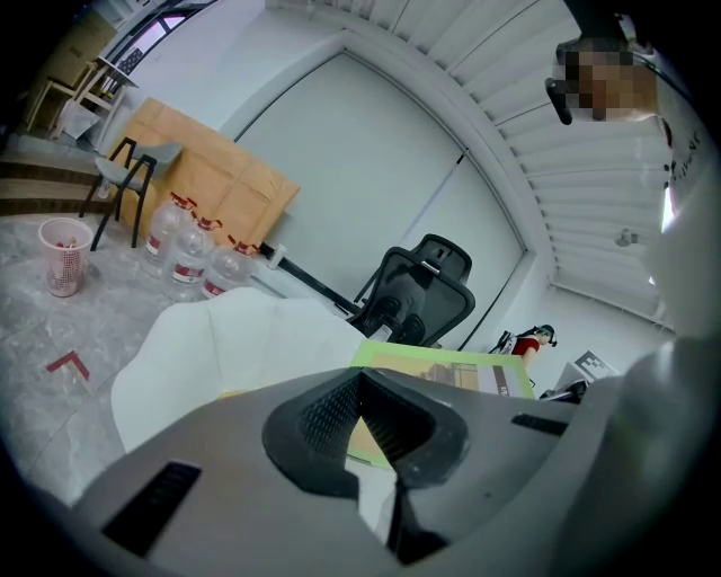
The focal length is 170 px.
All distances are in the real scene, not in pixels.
distance from point (499,322) to point (354,171) is roughly 253 cm
The depth of point (354,171) is 131 cm.
Point (402,273) has a depth from the camera of 88 cm.
The real-world distance between point (402,273) and point (473,329) is approximately 197 cm.
Point (243,295) appears at a camera distance of 50 cm.
Point (473,329) sits 210 cm from the camera.
Relative to the camera, point (499,322) is deeper than point (233,299) by 144 cm.
The distance between the lens and point (403,337) is 86 cm.
